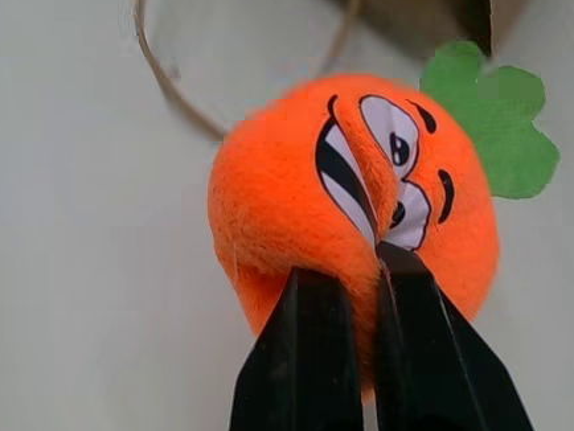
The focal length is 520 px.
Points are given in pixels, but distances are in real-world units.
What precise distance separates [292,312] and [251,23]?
0.175 meters

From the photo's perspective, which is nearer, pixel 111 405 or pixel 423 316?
pixel 423 316

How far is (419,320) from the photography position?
0.071 m

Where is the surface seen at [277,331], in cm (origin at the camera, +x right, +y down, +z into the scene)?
(-0.1, 1.6, 7.3)

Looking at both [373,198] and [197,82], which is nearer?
[373,198]

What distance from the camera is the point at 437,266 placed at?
0.113m

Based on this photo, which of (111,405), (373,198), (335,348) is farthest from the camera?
(111,405)

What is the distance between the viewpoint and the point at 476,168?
0.413 ft

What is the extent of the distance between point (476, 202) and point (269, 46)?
128 millimetres

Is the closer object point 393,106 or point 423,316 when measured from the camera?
point 423,316

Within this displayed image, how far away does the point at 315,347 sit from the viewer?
6.8cm

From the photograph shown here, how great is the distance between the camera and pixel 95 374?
168 millimetres

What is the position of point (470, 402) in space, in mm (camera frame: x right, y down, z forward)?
(22, 22, 62)

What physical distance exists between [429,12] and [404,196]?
15.6cm

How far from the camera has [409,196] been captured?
10.9 cm

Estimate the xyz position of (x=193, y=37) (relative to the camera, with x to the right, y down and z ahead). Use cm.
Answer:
(-3.8, -7.2, 21.1)

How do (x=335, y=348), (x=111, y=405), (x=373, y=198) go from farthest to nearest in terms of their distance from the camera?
1. (x=111, y=405)
2. (x=373, y=198)
3. (x=335, y=348)

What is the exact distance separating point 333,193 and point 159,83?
0.442 ft

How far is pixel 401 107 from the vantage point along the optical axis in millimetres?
118

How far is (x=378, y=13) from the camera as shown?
22.9cm

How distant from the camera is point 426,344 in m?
0.068

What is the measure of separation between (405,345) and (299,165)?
0.037m

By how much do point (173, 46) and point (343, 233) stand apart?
15.3 cm
